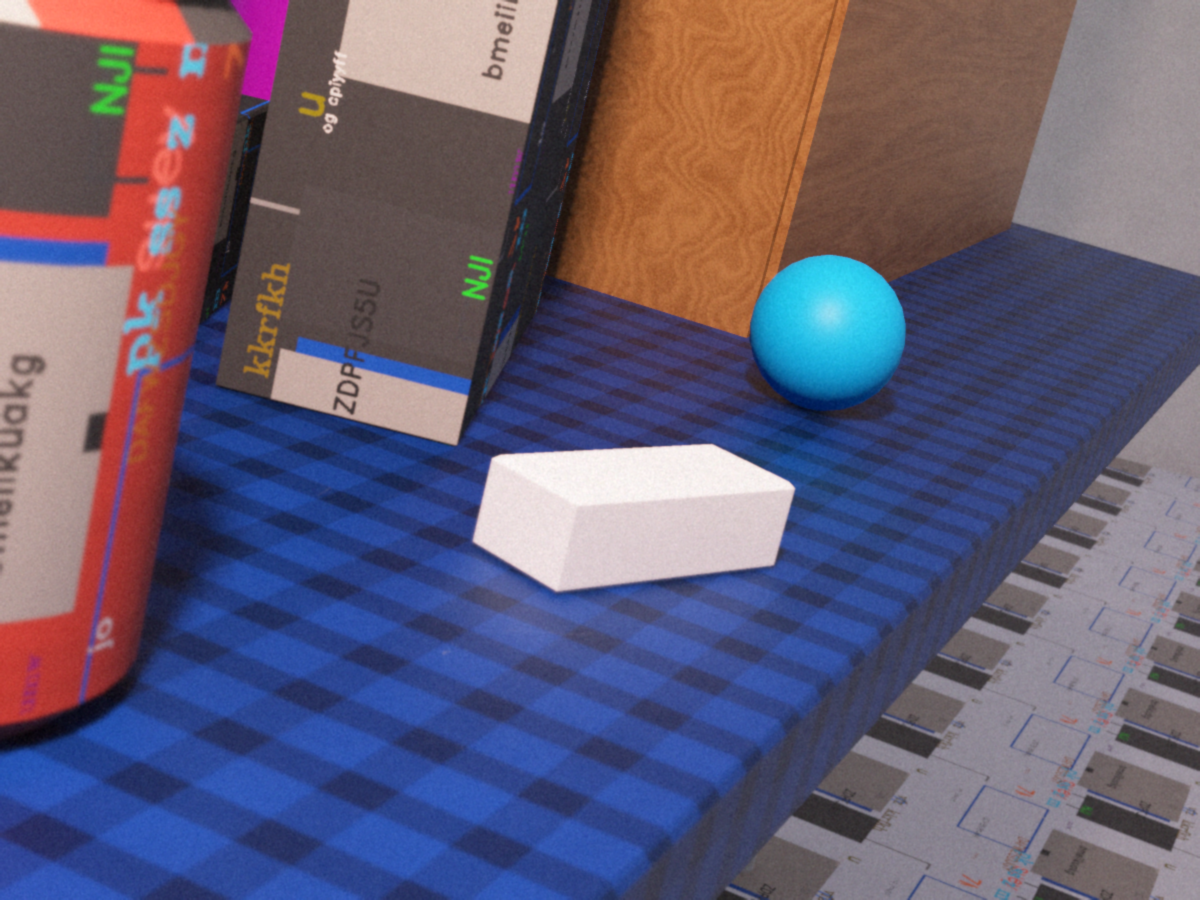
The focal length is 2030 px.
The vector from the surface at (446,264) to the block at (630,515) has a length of 93 mm.
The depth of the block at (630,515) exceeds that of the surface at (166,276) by 129 mm.
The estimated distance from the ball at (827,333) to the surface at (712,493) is 165 mm.
